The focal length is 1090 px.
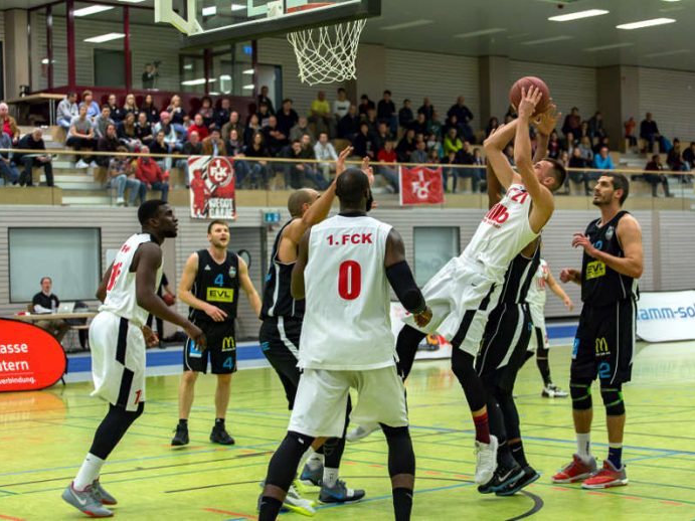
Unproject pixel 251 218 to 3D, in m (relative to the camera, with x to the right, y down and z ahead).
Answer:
(-2.04, -0.89, 23.38)

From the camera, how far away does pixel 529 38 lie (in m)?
33.6

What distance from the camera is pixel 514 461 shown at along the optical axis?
761 centimetres

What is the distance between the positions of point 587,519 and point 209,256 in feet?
17.1

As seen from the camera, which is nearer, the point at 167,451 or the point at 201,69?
the point at 167,451

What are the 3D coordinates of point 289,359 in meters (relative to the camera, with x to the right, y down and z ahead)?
(-0.43, 0.73, 8.05)

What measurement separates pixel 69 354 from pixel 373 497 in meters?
13.8

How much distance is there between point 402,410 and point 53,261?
16.7 meters

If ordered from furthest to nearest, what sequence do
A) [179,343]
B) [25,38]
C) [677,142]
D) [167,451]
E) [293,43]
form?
[677,142] > [25,38] > [179,343] > [293,43] > [167,451]

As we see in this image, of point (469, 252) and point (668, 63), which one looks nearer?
point (469, 252)

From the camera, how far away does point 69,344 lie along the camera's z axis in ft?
70.0

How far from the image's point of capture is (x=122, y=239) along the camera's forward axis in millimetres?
22080

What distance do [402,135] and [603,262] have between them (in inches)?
932

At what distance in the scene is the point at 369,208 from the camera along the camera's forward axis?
6.77 meters

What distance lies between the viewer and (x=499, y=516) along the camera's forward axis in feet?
22.7

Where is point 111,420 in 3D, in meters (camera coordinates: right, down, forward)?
(-1.58, 1.07, 7.32)

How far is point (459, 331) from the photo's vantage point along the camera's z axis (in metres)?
7.33

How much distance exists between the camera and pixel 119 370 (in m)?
7.40

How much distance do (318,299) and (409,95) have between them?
2967 centimetres

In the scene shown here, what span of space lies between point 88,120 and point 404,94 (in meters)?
14.0

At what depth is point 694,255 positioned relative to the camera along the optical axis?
3020 cm

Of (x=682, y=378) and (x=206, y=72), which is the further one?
(x=206, y=72)

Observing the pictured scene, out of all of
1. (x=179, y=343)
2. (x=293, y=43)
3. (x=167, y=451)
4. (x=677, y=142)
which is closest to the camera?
(x=167, y=451)
